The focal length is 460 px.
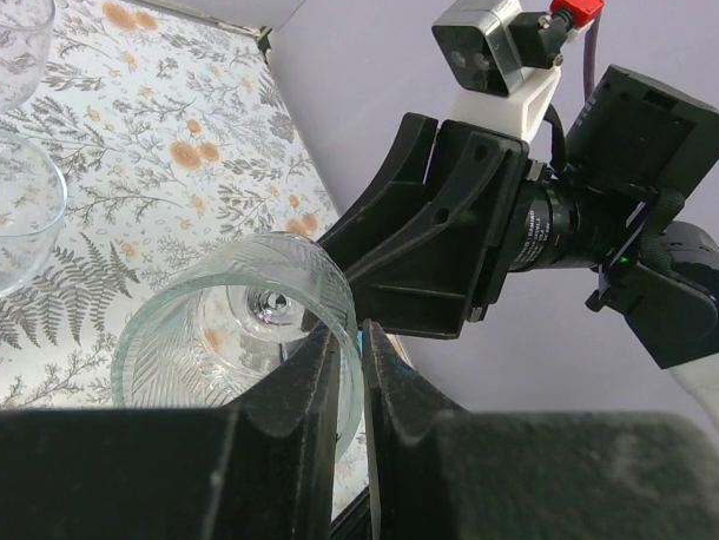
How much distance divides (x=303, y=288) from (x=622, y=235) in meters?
0.209

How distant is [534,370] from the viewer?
69.6cm

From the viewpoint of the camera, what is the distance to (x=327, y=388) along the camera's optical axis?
98 mm

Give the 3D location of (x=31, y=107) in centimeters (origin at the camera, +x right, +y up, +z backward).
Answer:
(-32.5, 16.0, -45.1)

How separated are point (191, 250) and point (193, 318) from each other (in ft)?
1.244

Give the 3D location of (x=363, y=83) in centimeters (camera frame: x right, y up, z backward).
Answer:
(0.7, 30.7, -76.1)

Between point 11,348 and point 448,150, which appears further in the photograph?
point 11,348

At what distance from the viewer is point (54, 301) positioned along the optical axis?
1.297ft

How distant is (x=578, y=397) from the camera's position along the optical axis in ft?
2.186

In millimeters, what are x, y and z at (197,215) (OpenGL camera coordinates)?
(-193, 65, -551)

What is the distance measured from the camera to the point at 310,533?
0.073m

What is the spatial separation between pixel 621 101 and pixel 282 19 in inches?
29.52

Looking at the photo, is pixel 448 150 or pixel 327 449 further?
pixel 448 150

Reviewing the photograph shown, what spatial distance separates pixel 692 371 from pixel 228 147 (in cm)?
57.2

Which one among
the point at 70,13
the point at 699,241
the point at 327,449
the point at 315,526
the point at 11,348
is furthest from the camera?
the point at 70,13

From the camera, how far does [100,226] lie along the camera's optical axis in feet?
1.490

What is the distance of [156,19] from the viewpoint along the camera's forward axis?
0.636 meters

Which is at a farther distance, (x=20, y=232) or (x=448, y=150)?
(x=20, y=232)

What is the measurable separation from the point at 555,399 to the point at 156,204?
0.609m

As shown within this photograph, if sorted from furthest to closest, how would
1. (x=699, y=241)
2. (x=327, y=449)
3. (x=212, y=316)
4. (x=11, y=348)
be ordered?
(x=11, y=348) → (x=699, y=241) → (x=212, y=316) → (x=327, y=449)

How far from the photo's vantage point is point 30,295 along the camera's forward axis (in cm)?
38.3

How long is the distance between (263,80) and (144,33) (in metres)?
0.203

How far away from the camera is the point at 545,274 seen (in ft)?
2.172
